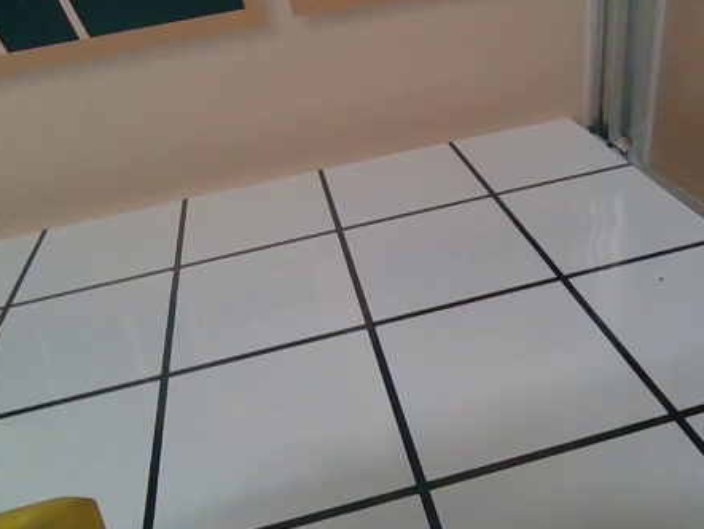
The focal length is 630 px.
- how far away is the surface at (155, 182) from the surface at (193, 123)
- 5 centimetres
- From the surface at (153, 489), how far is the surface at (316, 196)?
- 24 centimetres
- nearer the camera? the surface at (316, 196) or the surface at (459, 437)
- The surface at (459, 437)
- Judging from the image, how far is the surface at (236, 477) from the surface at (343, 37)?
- 33 centimetres
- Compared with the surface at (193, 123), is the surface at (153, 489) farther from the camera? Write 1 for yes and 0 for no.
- 0
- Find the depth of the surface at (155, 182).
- 48 centimetres
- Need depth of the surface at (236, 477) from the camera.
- 24 centimetres
